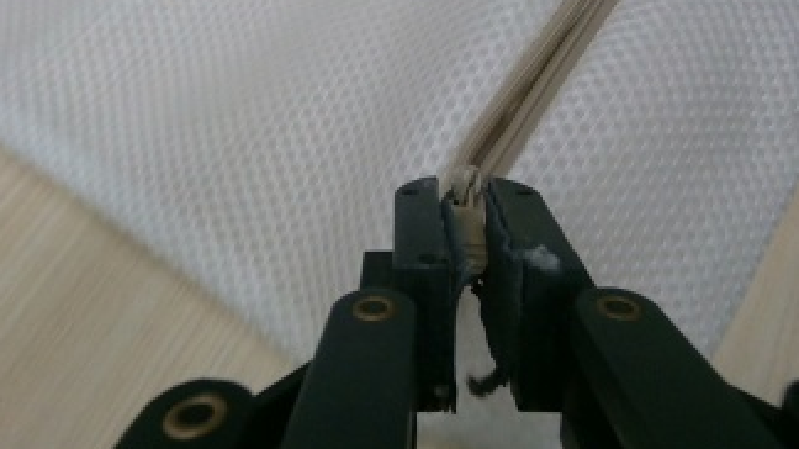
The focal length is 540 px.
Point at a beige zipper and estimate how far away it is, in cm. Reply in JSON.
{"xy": [504, 127], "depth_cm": 14.8}
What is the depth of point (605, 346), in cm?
6.2
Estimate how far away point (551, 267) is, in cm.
7.6
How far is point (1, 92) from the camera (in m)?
0.17
